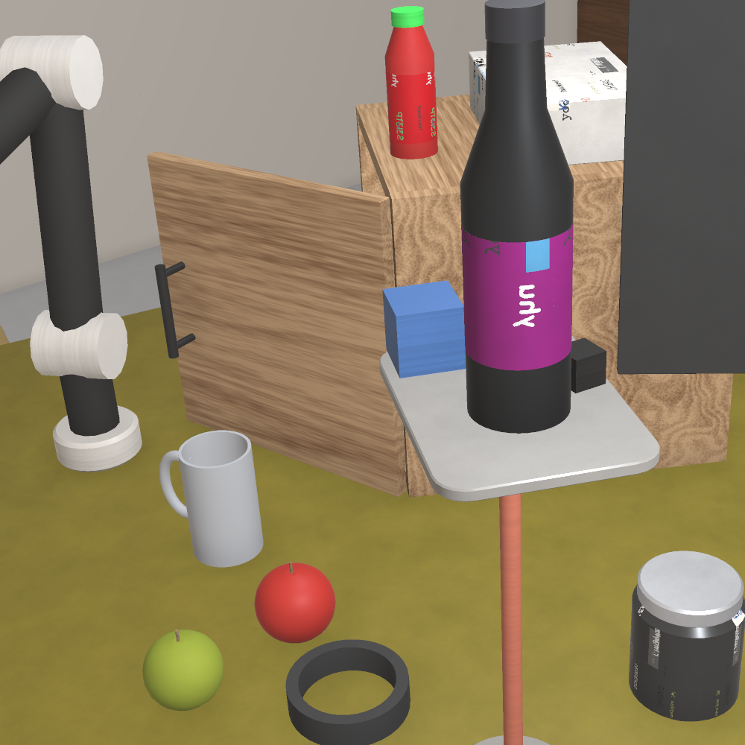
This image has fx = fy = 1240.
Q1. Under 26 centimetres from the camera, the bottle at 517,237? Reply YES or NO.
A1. NO

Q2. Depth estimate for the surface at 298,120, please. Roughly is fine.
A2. roughly 436 centimetres

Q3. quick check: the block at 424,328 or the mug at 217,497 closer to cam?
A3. the block

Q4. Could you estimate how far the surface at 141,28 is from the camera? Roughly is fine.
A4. roughly 388 centimetres

